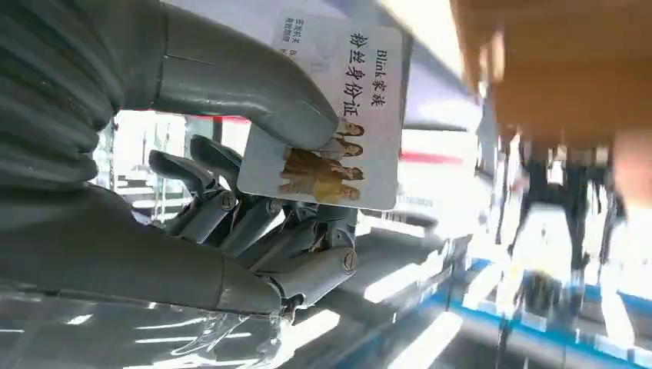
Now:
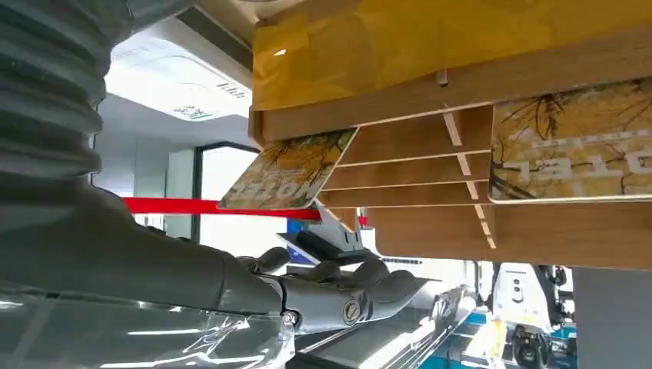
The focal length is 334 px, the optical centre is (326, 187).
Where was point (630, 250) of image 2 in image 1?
out of view
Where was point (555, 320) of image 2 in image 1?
[576, 271]
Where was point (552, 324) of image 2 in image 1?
[572, 274]
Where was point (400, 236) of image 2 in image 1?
[534, 115]
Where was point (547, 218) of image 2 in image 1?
out of view
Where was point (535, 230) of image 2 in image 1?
out of view
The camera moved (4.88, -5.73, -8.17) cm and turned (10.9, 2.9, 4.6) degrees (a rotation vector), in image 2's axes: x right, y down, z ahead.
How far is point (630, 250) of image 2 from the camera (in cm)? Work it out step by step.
Same point in image 1: out of view, so can't triangulate
Depth by eye ≈ 21.5 cm
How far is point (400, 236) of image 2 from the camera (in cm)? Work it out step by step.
Same point in image 1: (534, 115)
Lens distortion: small
Corrected for the turn = (534, 115) rotated by (-10.9, -2.9, -4.6) degrees = (503, 166)
Shift in x = 503 − 400 = 103 px
Pixels from centre = 503 − 326 = 177 px
Depth = (focal length × move right − pixels from centre × move ahead) ÷ shift = (334 × 4.88 − 177 × (-8.17)) ÷ 103 = (1629.92 − (-1446.09)) ÷ 103 = 3076.01 ÷ 103 = 29.9 cm
